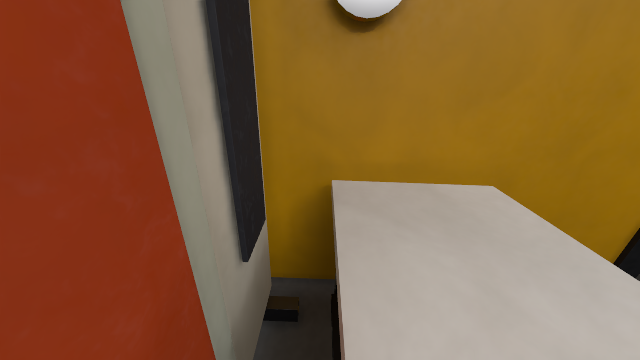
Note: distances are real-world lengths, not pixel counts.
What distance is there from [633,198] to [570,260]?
3.931 feet

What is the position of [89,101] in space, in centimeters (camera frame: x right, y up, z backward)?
(-23.4, 8.0, -23.2)

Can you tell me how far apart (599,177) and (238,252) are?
181.0cm

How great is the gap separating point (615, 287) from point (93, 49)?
1066mm

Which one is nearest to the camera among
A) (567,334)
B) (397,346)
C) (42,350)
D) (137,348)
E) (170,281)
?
(42,350)

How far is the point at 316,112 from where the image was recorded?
3.562 ft

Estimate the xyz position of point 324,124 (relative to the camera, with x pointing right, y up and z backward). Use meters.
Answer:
(0.022, 0.270, -1.108)

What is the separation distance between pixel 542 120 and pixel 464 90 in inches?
16.61

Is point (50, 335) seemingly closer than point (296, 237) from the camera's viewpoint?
Yes

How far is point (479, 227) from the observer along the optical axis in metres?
0.76

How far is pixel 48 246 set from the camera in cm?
20.1

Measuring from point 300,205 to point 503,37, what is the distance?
1.20 m

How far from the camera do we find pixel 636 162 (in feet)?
3.80

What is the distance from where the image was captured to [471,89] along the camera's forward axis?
1.03 m

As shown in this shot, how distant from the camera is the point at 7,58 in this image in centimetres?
17.1

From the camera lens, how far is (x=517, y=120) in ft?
3.56

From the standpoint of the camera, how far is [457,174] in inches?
47.39

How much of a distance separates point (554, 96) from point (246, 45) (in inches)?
52.57

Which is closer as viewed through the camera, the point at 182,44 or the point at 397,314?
the point at 182,44

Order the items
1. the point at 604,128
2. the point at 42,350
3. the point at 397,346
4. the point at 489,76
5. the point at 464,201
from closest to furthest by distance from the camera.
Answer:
the point at 42,350 < the point at 397,346 < the point at 464,201 < the point at 489,76 < the point at 604,128

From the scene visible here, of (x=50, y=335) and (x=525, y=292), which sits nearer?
(x=50, y=335)

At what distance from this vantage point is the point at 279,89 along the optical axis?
3.433 ft

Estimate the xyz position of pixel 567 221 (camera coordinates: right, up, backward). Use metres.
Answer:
(1.422, -0.238, -1.311)
